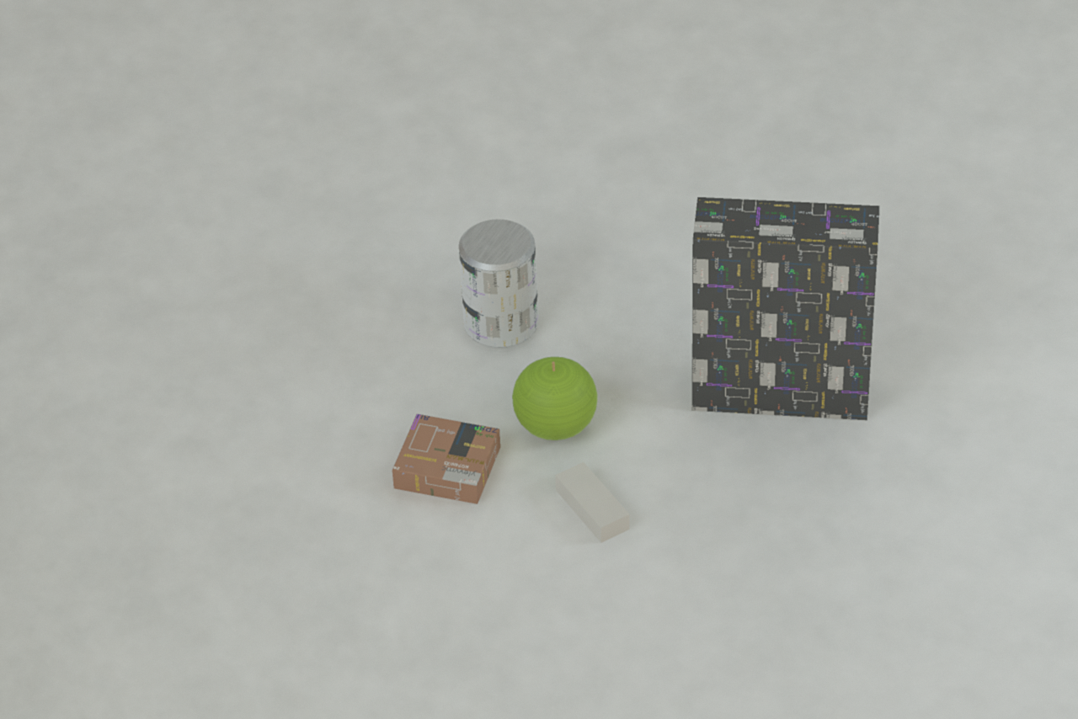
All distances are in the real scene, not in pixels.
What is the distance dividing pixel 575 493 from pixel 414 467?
0.15m

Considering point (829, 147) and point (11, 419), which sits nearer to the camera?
point (11, 419)

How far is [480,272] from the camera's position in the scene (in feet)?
9.52

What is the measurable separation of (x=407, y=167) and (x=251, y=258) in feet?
0.68

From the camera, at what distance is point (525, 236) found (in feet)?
9.59

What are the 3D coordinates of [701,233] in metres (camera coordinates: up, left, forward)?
(0.114, -0.147, 2.752)

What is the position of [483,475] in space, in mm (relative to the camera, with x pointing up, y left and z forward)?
(-108, 51, 2826)

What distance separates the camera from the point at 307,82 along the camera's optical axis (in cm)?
327.6

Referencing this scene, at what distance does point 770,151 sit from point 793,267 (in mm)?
434

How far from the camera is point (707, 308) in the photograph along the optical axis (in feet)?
9.20

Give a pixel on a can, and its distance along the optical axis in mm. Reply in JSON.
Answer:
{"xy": [498, 283], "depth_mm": 2906}

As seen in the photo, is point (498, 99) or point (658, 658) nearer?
point (658, 658)

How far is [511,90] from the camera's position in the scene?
3.26m

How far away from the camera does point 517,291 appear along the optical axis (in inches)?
115.00

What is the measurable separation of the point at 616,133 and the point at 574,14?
0.686ft

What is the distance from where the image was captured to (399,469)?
2821 mm

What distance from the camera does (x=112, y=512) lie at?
2830mm

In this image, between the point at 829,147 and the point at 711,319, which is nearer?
the point at 711,319
